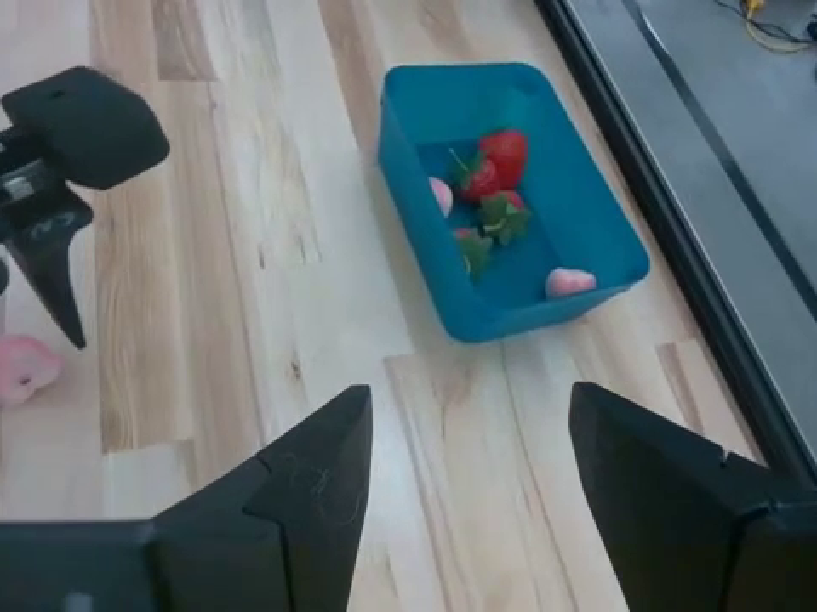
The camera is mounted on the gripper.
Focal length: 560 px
the smooth plastic tub at (446, 102) or the pink round fruit at (19, 366) nearest fingertips: The pink round fruit
